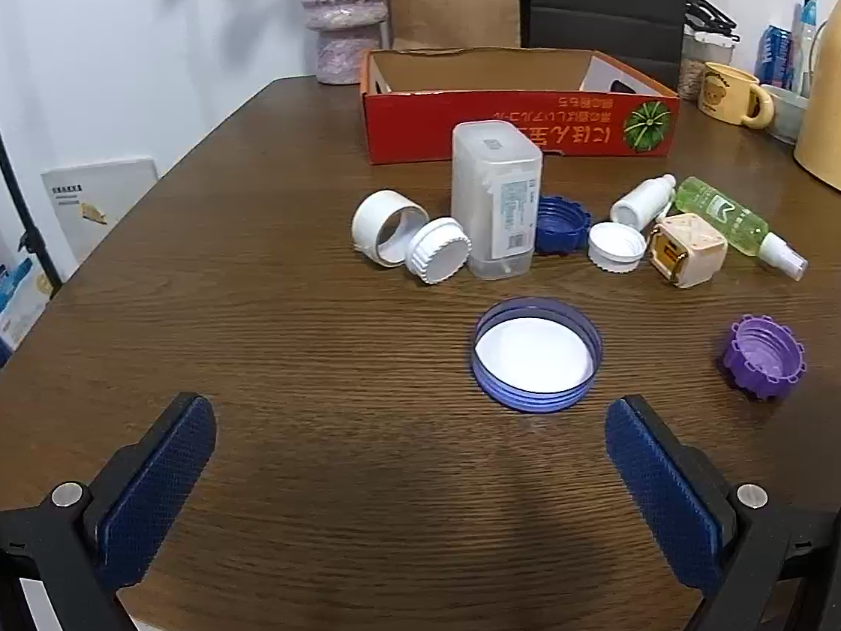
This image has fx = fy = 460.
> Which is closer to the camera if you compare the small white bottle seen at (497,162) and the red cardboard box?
The small white bottle
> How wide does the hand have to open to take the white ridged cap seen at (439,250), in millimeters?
38 millimetres
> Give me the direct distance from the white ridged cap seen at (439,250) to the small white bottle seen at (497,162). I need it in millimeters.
59 millimetres
